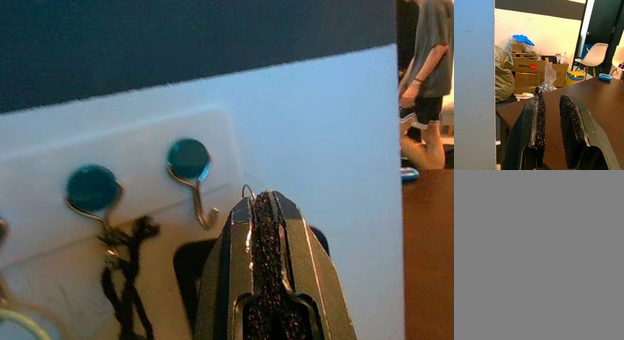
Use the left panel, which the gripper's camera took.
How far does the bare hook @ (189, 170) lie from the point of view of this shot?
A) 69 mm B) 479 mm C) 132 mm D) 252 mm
C

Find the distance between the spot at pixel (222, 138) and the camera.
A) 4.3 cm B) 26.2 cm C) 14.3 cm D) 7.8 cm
C

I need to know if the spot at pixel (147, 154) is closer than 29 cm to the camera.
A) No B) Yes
B

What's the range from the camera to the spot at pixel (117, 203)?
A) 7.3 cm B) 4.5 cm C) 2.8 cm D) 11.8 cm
D

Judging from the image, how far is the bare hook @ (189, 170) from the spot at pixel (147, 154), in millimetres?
20 mm

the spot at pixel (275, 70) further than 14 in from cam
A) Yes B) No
B

